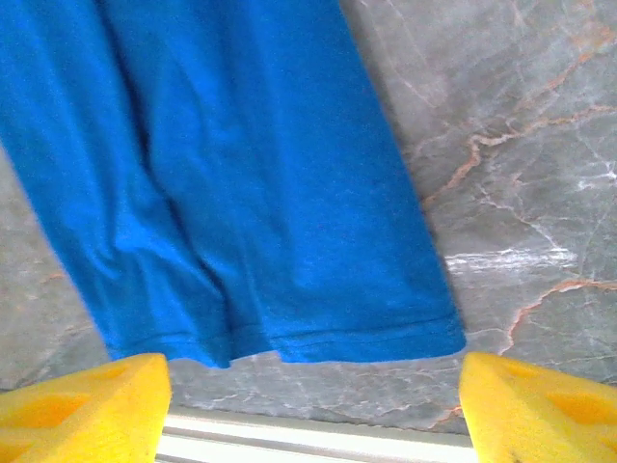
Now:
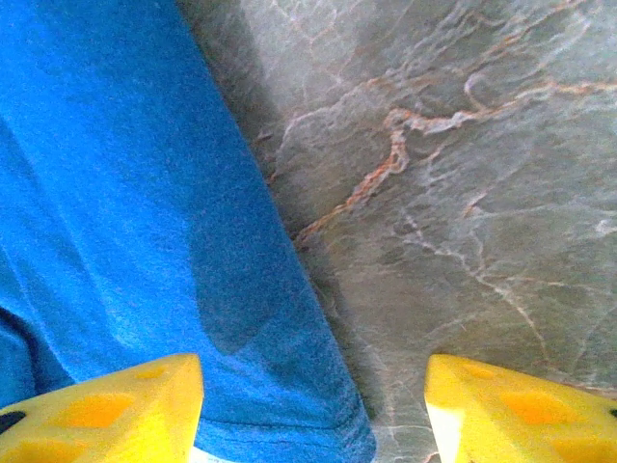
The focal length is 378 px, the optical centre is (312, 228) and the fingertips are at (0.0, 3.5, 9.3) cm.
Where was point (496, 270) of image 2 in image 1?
[531, 214]
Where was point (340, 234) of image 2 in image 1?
[445, 202]
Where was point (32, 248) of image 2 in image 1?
[256, 225]
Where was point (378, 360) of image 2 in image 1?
[466, 280]
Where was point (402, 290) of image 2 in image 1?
[480, 230]
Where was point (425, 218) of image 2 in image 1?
[491, 188]
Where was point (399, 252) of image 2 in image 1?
[477, 209]
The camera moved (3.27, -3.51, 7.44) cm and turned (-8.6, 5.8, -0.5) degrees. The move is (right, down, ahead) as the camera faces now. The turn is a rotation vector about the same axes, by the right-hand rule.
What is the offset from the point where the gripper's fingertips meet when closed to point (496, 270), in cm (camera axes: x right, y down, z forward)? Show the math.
In image 1: (531, 214)
Lens distortion: small
Without the rotation = (531, 214) rotated by (8.6, -5.8, 0.5) degrees = (486, 160)
Shift in y = 160 - 270 = -110 px
Pixels from centre = 160 - 228 = -68 px
Depth = (focal length · move down - pixels from centre · move ahead) / shift = (378 · (-3.51) - (-68) · 7.44) / (-110) = (-1326.78 - (-505.92)) / (-110) = -820.86 / (-110) = 7.5 cm
Right of the camera = (x - centre x) · depth / focal length = (496 - 312) · 7.5 / 378 = 3.7 cm
Down from the camera = (y - centre y) · depth / focal length = (270 - 228) · 7.5 / 378 = 0.8 cm
From the fingertips = (right, down, depth) - fingertips = (3.7, 0.8, 7.5) - (0.0, 3.5, 9.3) = (3.7, -2.7, -1.8) cm
If I closed now, would that point be between the fingertips? no
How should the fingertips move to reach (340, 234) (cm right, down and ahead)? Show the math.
In image 1: (445, 202)
Lens distortion: small
Without the rotation = (445, 202) rotated by (8.6, -5.8, 0.5) degrees = (406, 147)
Shift in y = 147 - 234 = -87 px
Pixels from centre = 147 - 228 = -81 px
Depth = (focal length · move down - pixels from centre · move ahead) / shift = (378 · (-3.51) - (-81) · 7.44) / (-87) = (-1326.78 - (-602.64)) / (-87) = -724.14 / (-87) = 8.3 cm
Right of the camera = (x - centre x) · depth / focal length = (340 - 312) · 8.3 / 378 = 0.6 cm
Down from the camera = (y - centre y) · depth / focal length = (234 - 228) · 8.3 / 378 = 0.1 cm
From the fingertips = (right, down, depth) - fingertips = (0.6, 0.1, 8.3) - (0.0, 3.5, 9.3) = (0.6, -3.4, -1.0) cm
If I closed now, would that point be between the fingertips? no
